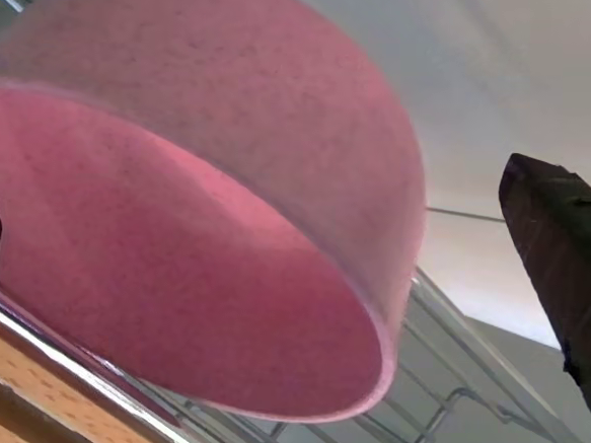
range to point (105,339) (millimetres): 173
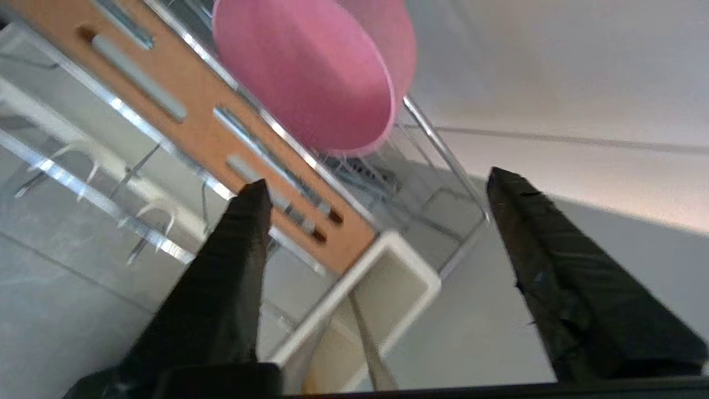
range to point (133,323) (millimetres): 788
